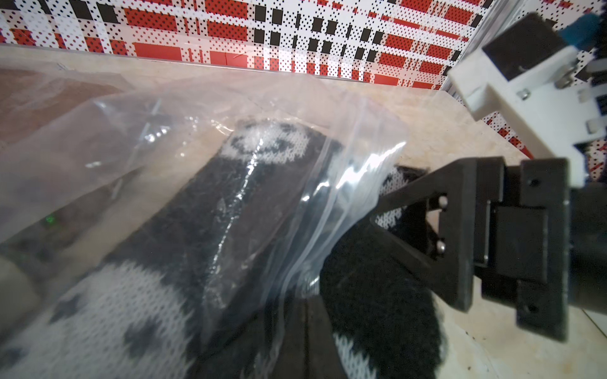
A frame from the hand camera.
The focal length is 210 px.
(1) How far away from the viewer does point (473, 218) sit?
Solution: 3.9 inches
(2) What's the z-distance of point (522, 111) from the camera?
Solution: 4.5 inches
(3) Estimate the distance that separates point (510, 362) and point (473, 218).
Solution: 6.1 inches
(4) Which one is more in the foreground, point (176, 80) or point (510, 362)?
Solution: point (510, 362)
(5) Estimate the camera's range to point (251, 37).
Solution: 15.9 inches
